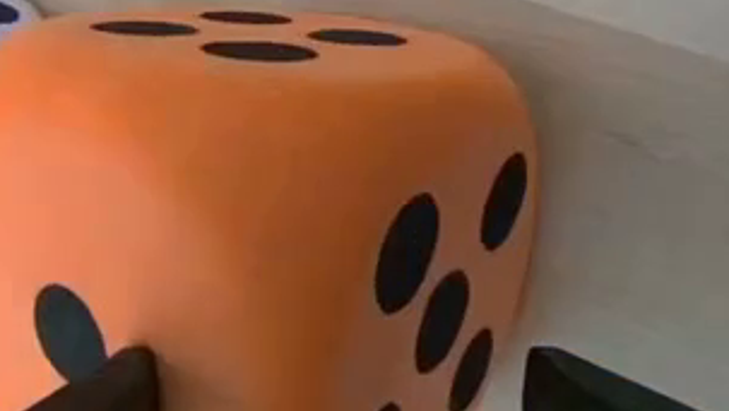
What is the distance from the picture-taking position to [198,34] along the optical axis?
13.1 centimetres

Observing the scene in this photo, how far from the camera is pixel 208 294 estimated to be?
97mm

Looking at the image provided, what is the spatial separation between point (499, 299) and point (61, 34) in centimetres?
9.0

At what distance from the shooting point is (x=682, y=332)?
0.15 metres

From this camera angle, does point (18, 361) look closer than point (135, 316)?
No

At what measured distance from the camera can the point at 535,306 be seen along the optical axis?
0.16 m

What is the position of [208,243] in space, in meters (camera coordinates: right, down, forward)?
(-0.020, 0.005, 0.096)

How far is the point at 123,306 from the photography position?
0.10 metres

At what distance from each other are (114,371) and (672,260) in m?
0.10

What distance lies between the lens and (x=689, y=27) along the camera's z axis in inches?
5.33

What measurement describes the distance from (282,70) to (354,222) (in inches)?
0.99

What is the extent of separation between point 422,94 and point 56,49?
0.179ft

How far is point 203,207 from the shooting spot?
9.6 cm

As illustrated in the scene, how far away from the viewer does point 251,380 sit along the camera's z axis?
9.8cm

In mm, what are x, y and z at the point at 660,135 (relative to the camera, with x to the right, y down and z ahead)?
(50, -12, 141)

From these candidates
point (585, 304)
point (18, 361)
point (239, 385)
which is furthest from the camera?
point (585, 304)

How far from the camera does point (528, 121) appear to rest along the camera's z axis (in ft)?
0.47

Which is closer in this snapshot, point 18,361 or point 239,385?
point 239,385

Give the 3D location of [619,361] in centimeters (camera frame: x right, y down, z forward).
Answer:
(4.8, 3.0, 15.3)

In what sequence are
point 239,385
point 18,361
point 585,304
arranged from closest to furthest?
point 239,385 < point 18,361 < point 585,304

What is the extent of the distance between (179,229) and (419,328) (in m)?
0.04

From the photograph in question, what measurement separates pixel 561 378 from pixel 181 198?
0.05 m

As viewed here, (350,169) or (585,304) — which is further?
(585,304)
